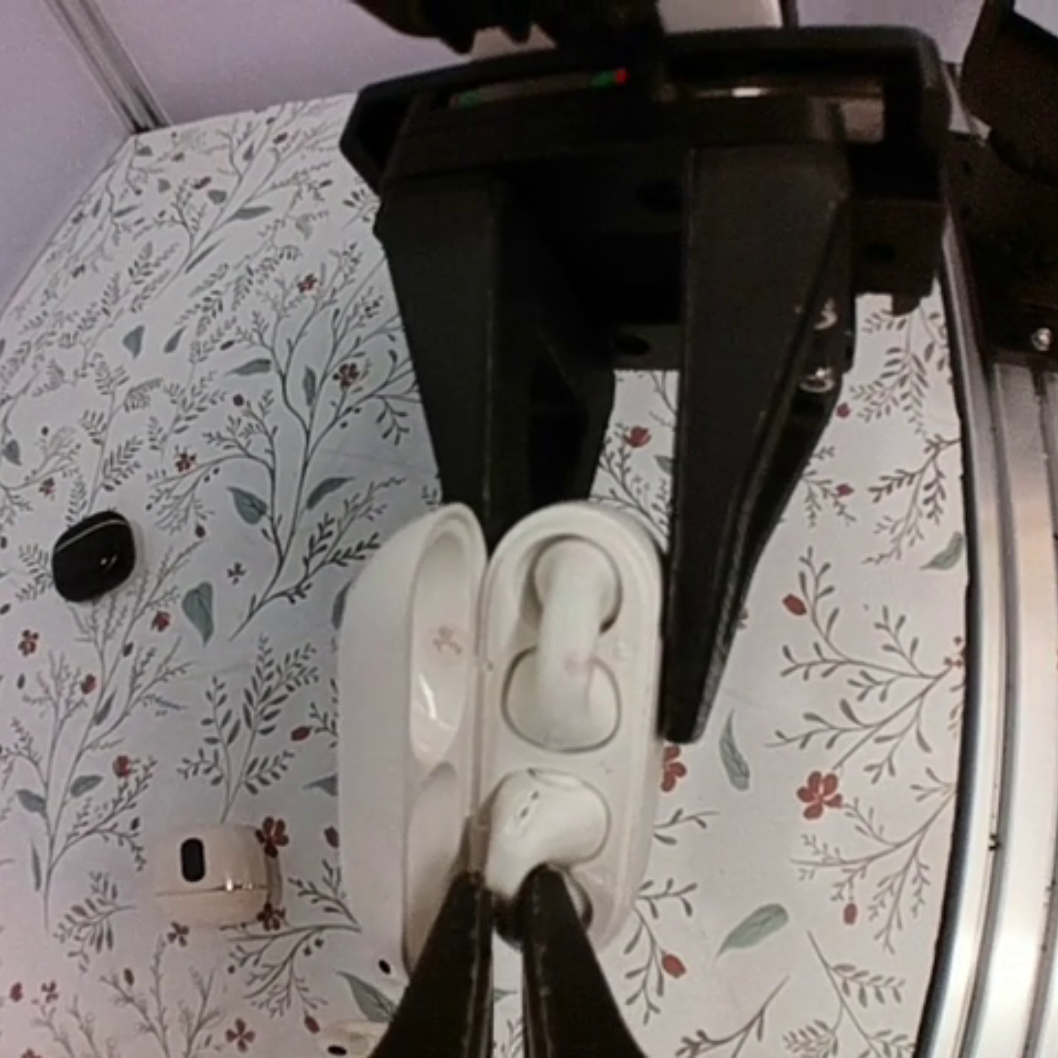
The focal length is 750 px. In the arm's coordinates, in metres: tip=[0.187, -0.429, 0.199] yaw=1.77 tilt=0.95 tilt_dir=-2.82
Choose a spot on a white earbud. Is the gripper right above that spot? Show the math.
White earbud: at (547, 821)
Going straight down, the gripper lands at: (599, 890)
Offset right in the picture ≈ 0.006 m (measured in the arm's xy plane; from this camera angle, the point appears left of the landing spot)
Offset up in the picture ≈ 0.010 m
Picture right, in the arm's axes = (cos(yaw), sin(yaw)) = (cos(1.77), sin(1.77)) = (-0.198, 0.980)
Picture up, in the arm's axes = (-sin(yaw), cos(yaw)) = (-0.980, -0.198)
Move = offset right × picture right + offset up × picture up = 0.006 × (-0.198, 0.980) + 0.010 × (-0.980, -0.198) = (-0.011, 0.004) m
New position = tip + move = (0.187, -0.429) + (-0.011, 0.004) = (0.176, -0.425) m
Distance to move = √((-0.011)² + 0.004²) = 0.012 m
Lined up (within 0.02 m)? 0.012 < 0.02, so yes
